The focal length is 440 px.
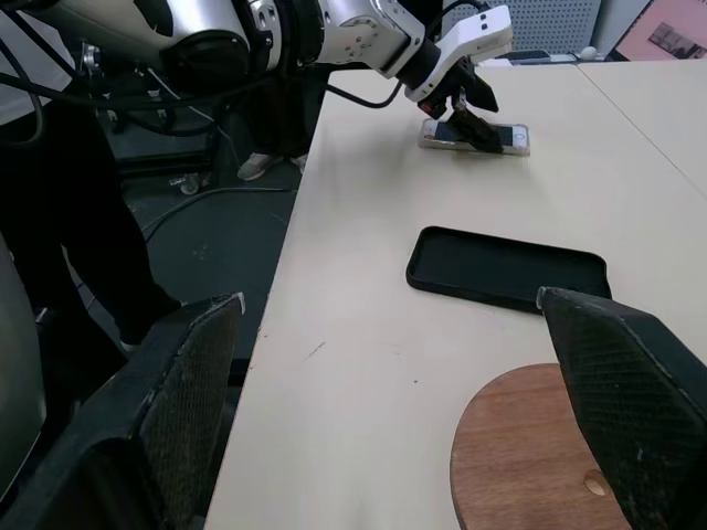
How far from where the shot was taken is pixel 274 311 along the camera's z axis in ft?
1.07

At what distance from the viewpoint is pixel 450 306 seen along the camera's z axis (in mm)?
318

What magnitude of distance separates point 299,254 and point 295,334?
8.5cm

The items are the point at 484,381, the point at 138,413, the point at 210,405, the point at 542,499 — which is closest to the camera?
the point at 138,413

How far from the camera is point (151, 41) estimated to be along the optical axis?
28.0 cm

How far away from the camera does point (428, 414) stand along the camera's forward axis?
25.8cm

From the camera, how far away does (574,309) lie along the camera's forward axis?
0.290 ft

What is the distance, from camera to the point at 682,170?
42.4 centimetres

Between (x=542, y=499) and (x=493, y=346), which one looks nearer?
(x=542, y=499)

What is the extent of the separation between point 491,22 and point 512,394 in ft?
1.06

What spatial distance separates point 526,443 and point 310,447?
0.387ft

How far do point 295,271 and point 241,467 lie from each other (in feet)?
0.52

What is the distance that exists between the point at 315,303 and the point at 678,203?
1.105 feet

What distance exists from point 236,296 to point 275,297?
24.0cm

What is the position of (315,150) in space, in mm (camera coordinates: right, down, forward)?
(-38, -130, 498)

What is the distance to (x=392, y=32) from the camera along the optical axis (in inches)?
14.77

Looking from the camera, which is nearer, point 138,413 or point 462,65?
point 138,413

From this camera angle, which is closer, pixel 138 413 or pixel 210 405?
pixel 138 413

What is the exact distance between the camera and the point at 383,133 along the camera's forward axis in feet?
1.69

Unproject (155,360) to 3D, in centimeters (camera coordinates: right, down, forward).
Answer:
(-3.0, 1.5, 6.7)

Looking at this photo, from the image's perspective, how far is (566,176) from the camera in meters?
0.43

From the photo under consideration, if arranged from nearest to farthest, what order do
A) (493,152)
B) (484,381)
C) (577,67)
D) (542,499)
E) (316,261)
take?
(542,499)
(484,381)
(316,261)
(493,152)
(577,67)

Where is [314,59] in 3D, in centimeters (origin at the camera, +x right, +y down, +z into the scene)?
(-2.9, -17.2, 36.5)
